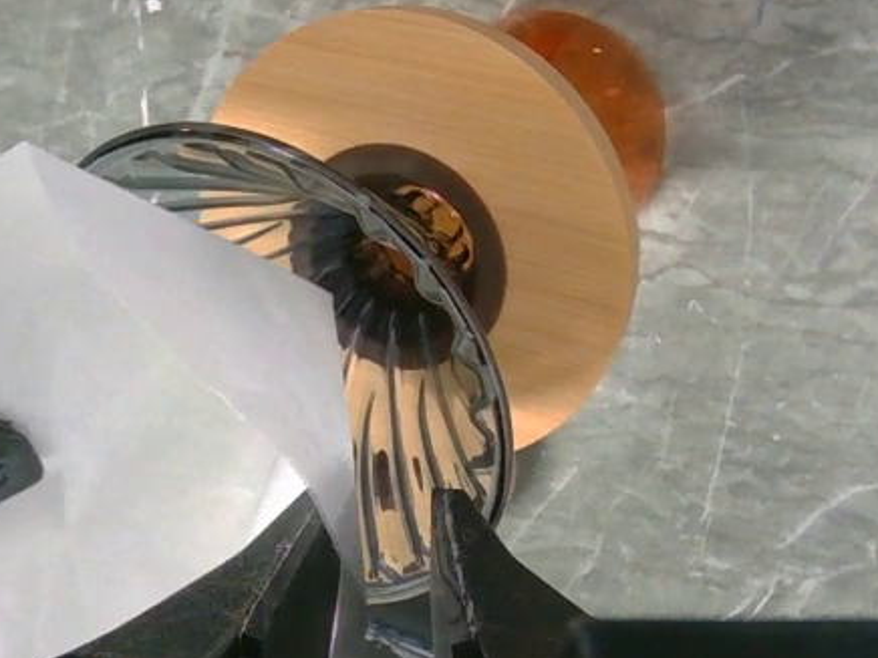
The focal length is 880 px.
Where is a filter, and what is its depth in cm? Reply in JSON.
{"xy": [93, 377], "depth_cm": 15.8}
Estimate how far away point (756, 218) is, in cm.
32.0
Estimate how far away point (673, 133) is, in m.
0.318
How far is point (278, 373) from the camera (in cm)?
14.7
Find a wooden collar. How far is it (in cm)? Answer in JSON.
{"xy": [546, 176], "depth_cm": 19.8}
